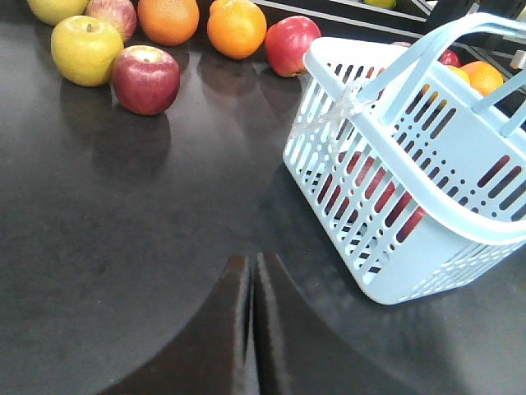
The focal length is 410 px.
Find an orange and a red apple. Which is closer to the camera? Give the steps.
Orange: pixel (168, 22), depth ≈ 61.1 cm
Red apple: pixel (146, 74), depth ≈ 46.6 cm
Depths: 46.6 < 61.1
Answer: red apple
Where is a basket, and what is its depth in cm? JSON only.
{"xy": [406, 162], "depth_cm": 31.1}
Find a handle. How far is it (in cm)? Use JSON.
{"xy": [421, 55], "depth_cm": 30.5}
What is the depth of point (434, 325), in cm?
40.6
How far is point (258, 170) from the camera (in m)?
0.499
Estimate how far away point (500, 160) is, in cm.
44.5
